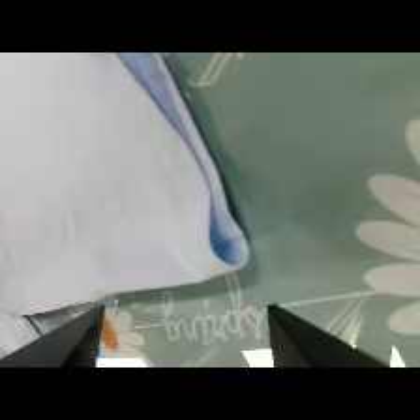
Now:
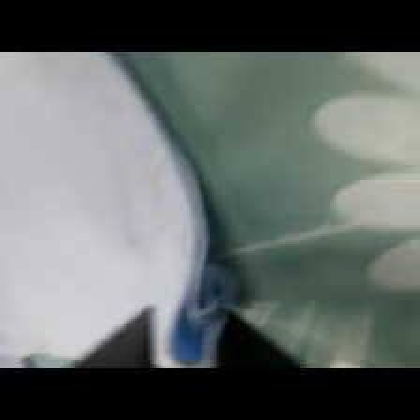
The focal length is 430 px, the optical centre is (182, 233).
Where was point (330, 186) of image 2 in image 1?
[376, 261]
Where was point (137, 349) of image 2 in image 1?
on the gripper
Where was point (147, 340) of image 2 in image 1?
on the gripper
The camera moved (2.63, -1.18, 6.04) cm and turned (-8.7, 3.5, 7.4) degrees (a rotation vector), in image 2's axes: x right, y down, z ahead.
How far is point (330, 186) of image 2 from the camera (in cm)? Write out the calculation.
In image 1: (376, 261)
Lens distortion: small
Without the rotation = (376, 261) rotated by (8.7, -3.5, -7.4) degrees = (344, 173)
Shift in x = 344 − 330 = 14 px
Pixels from centre = 344 − 182 = 162 px
Depth = (focal length × move right − pixels from centre × move ahead) ÷ shift = (430 × 2.63 − 162 × 6.04) ÷ 14 = (1130.9 − 978.48) ÷ 14 = 152.42 ÷ 14 = 10.9 cm
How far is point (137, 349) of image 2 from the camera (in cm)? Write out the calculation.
In image 1: it moves with the camera, so can't triangulate
Depth ≈ 14.6 cm
